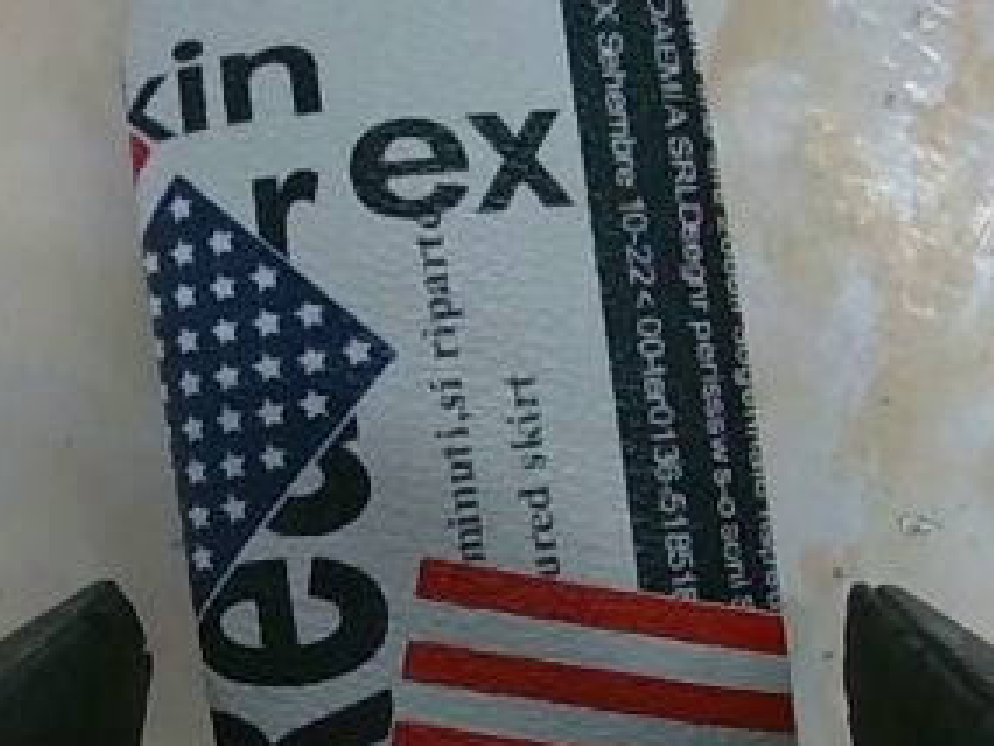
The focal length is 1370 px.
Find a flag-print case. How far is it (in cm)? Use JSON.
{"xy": [439, 415], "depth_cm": 13.0}
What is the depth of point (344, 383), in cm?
13.0
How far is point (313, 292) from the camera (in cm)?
13.0
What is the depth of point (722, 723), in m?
0.137
